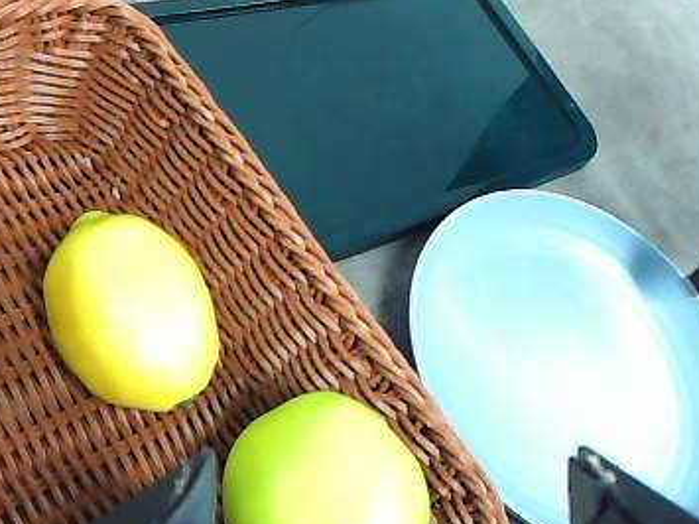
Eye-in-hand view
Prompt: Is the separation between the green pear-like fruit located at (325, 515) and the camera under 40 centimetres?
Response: yes

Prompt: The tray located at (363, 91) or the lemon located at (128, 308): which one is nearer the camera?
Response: the lemon

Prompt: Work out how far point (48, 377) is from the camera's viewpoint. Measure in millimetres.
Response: approx. 340 millimetres

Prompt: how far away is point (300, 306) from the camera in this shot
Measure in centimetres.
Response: approx. 34.9 centimetres

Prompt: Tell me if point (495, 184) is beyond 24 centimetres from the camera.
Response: yes

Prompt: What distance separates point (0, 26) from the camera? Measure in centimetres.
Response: approx. 35.6 centimetres

